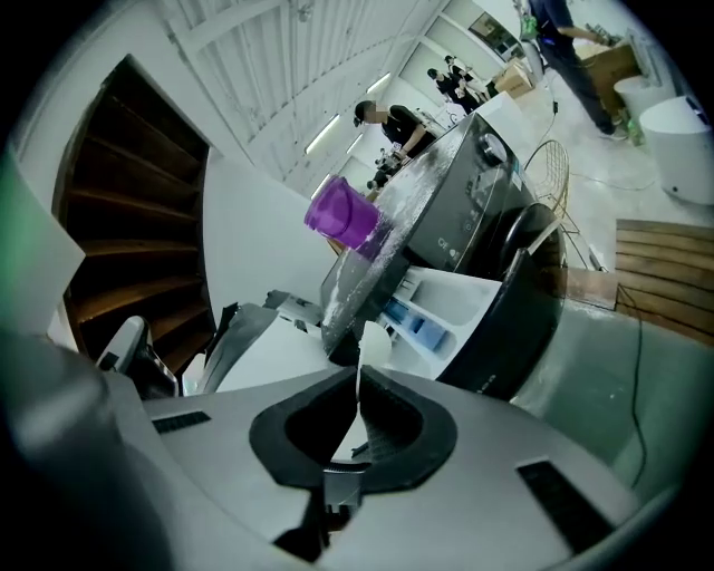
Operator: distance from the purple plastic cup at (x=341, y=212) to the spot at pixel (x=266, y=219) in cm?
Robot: Approx. 145 cm.
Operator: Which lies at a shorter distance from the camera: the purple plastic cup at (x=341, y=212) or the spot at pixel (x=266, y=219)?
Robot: The purple plastic cup at (x=341, y=212).
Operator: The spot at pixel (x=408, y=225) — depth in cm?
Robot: Approx. 24 cm.
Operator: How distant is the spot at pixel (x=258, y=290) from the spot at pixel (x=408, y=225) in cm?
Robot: Approx. 168 cm.
